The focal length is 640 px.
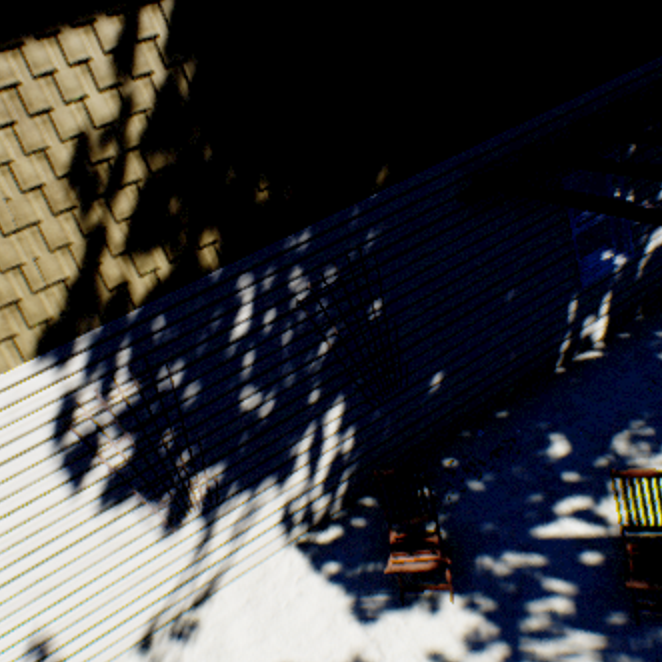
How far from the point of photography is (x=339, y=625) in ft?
23.3

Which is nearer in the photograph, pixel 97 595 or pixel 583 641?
pixel 583 641

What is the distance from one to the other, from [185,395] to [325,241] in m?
2.18

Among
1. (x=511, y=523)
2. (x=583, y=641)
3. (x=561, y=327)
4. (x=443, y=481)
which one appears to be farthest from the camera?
(x=561, y=327)

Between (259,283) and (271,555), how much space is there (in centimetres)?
330

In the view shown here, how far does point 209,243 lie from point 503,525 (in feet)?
14.3

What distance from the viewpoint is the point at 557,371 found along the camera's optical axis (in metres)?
9.32

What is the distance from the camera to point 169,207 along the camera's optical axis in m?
5.96

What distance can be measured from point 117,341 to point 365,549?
366 cm

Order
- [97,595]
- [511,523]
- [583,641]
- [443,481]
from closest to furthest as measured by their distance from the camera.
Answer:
1. [583,641]
2. [97,595]
3. [511,523]
4. [443,481]

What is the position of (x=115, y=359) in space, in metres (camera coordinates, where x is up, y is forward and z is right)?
(-0.24, 6.25, -2.12)

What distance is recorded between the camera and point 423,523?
7.84m

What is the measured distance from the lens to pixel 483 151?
24.7ft

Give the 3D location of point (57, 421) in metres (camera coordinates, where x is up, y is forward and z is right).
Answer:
(-0.82, 6.19, -2.64)

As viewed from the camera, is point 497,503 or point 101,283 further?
point 497,503

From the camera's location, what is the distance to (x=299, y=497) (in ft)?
26.0

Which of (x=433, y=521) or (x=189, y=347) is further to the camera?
(x=433, y=521)

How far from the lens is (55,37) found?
494 cm

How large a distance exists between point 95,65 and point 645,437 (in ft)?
23.6

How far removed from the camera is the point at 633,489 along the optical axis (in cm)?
628

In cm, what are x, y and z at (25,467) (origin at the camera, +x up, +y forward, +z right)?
(-124, 620, -292)

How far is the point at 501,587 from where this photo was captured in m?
6.97

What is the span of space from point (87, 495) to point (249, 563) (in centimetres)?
218
